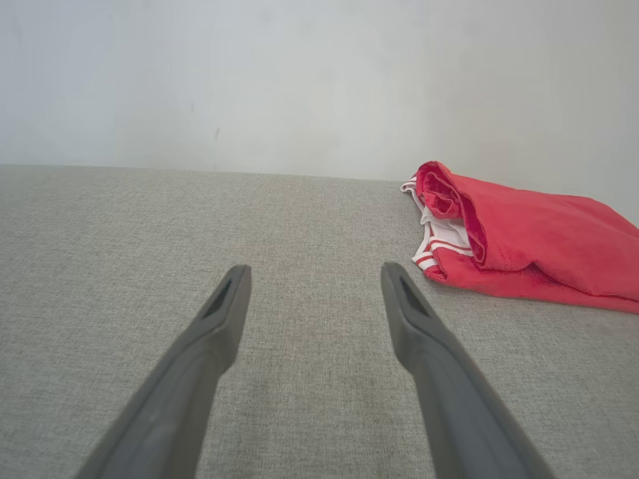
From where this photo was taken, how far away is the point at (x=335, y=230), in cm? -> 26.9 centimetres
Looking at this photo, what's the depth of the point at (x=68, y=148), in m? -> 0.533 metres
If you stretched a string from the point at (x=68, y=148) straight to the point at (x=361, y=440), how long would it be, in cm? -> 62.4 centimetres
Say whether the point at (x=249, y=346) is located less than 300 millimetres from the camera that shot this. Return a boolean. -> true
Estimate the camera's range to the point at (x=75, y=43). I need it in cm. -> 45.7 centimetres
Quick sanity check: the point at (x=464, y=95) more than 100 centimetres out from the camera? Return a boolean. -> false
